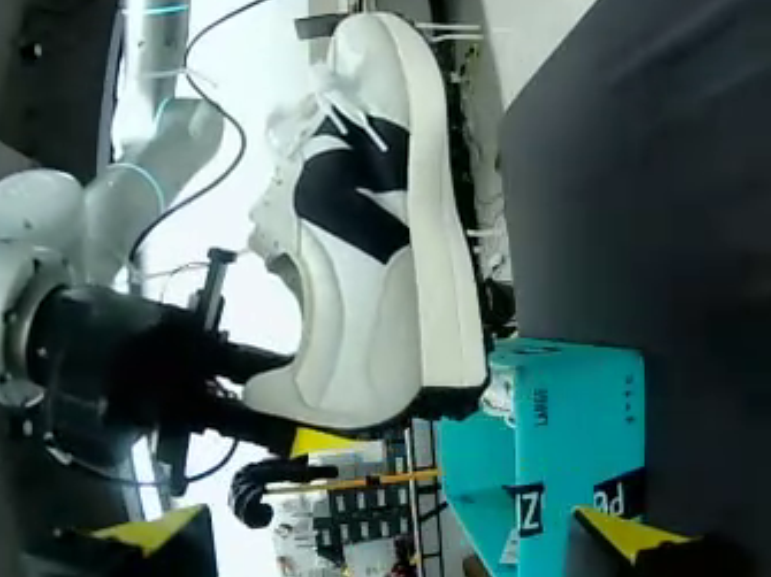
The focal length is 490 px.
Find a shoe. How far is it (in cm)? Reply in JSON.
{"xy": [360, 231], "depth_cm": 23.8}
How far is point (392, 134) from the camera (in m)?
0.243
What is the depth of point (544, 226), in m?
0.684
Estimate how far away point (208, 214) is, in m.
3.145
